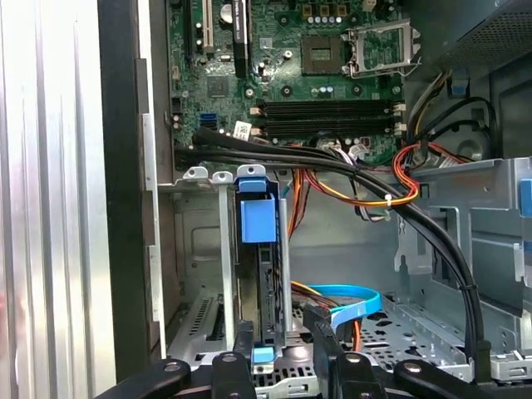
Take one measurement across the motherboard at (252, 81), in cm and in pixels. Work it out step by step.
Actual size ≈ 24.6 cm
Edges: (170, 81), (401, 81)
Size in the image = 401 - 170 = 231 px
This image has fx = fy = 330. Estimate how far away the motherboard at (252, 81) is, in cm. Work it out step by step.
Distance = focal length × actual size / size in the image = 330 × 24.6 / 231 = 35.1 cm
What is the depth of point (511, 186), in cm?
21.4
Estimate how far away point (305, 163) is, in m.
0.28
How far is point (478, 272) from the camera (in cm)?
24.9
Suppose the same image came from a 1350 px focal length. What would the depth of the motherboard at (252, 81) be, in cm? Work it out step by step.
Distance = focal length × actual size / size in the image = 1350 × 24.6 / 231 = 143.8 cm
